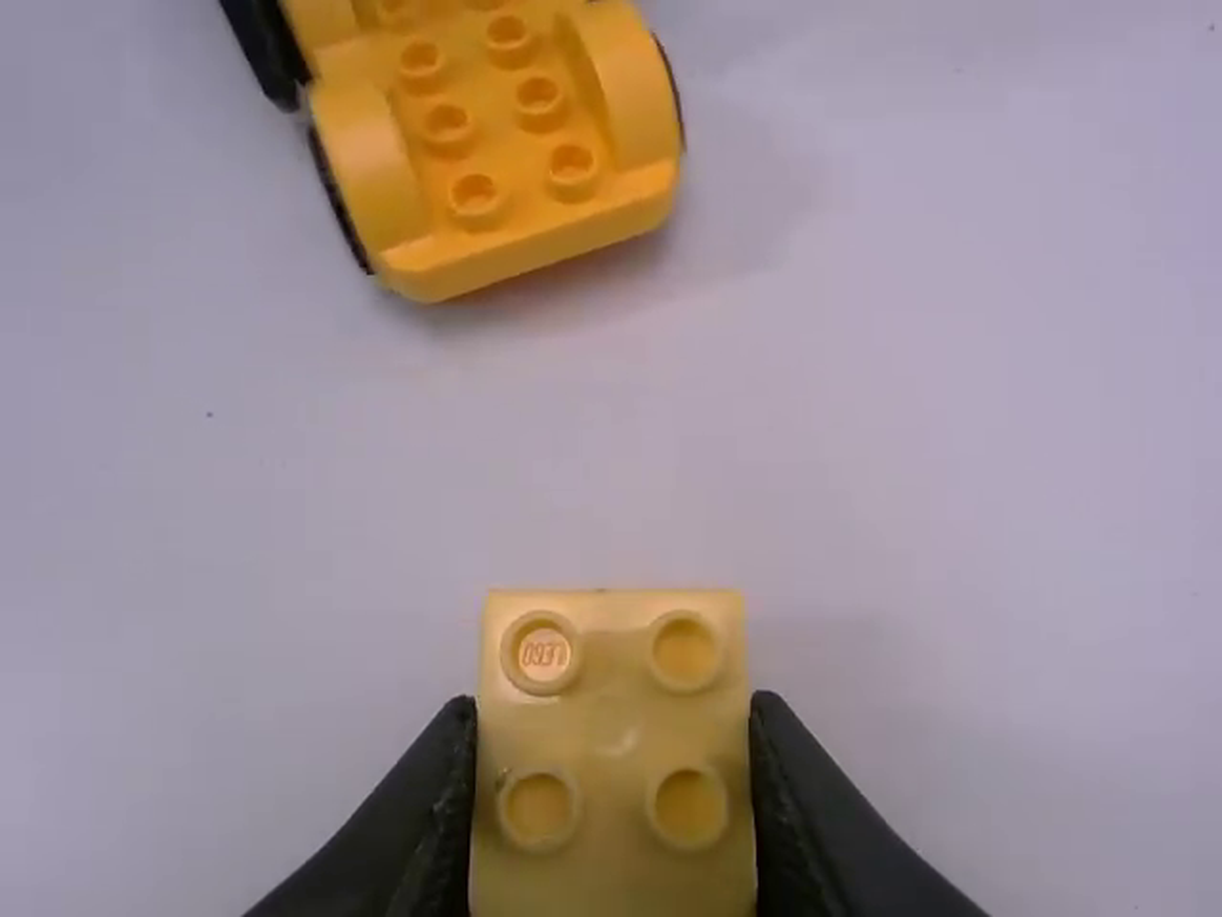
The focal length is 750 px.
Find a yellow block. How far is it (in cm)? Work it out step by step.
Location: (503, 138)
Edges: (329, 159), (667, 71)
Size in pixels = sqrt((667 - 329)**2 + (159 - 71)**2) = 349 px
Real size ~ 5.6 cm
Distance from the camera = focal length * real size / size in pixels = 750 * 5.6 / 349 = 12.0 cm
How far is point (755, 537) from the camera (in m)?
0.125
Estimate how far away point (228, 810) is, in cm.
11.1
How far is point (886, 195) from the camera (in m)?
0.152
